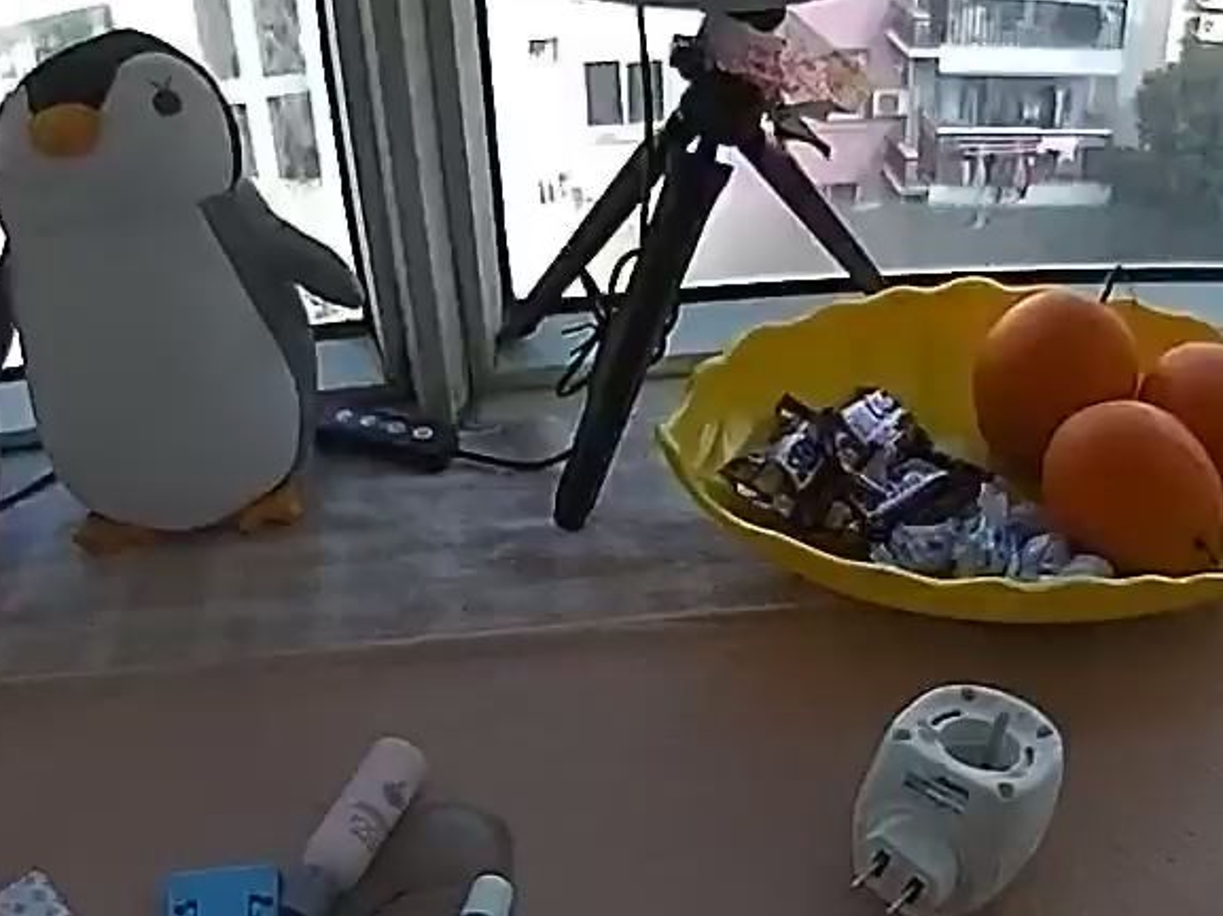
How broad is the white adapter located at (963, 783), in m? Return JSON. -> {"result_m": 0.055}
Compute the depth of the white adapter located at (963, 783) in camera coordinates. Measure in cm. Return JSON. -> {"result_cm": 36.7}
